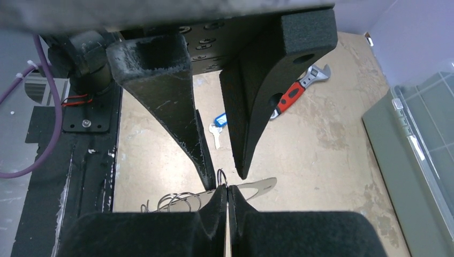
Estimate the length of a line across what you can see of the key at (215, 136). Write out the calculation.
Actual size ≈ 4.6 cm
Edge pixels: (215, 125), (215, 148)
Size in pixels = 148 − 125 = 23 px
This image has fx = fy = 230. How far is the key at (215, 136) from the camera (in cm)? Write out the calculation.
Depth = focal length × actual size / size in pixels = 230 × 4.6 / 23 = 46.0 cm
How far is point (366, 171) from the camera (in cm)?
51.5
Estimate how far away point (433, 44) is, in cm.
58.8
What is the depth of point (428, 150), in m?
0.419
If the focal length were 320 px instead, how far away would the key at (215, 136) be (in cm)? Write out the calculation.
Depth = focal length × actual size / size in pixels = 320 × 4.6 / 23 = 64.0 cm
